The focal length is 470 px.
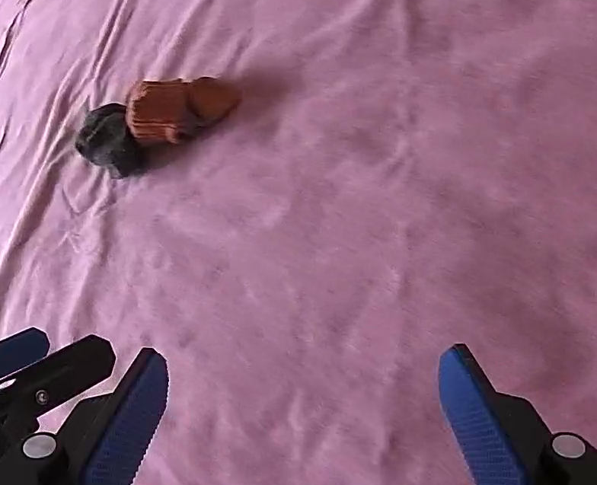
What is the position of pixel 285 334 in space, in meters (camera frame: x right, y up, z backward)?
(-0.008, -0.057, -0.285)

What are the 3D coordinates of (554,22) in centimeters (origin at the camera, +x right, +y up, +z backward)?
(16.1, 13.8, -23.8)

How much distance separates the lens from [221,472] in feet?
0.933

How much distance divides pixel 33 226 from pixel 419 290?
39.2cm

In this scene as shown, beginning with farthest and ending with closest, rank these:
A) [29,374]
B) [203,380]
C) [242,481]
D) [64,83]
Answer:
[64,83] > [203,380] > [242,481] > [29,374]

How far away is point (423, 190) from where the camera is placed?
0.262 meters

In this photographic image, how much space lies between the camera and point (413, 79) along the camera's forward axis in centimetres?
27.6

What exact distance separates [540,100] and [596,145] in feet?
0.139

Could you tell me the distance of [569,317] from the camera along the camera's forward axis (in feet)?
0.699

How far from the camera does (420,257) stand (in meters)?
0.257

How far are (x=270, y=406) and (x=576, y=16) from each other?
1.033ft

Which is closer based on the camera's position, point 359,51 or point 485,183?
point 485,183

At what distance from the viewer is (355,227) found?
27.8 cm

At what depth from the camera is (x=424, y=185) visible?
262 millimetres

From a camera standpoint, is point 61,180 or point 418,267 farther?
point 61,180

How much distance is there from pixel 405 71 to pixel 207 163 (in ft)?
0.517

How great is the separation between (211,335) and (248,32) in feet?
0.773

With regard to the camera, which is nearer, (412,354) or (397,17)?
(412,354)

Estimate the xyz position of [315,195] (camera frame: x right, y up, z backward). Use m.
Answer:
(0.011, 0.030, -0.294)

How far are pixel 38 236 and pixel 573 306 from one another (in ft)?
1.527

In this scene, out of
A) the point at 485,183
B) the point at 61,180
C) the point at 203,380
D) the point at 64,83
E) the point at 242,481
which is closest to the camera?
the point at 485,183

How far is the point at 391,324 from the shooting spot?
25.6cm

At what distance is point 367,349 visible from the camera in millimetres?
260
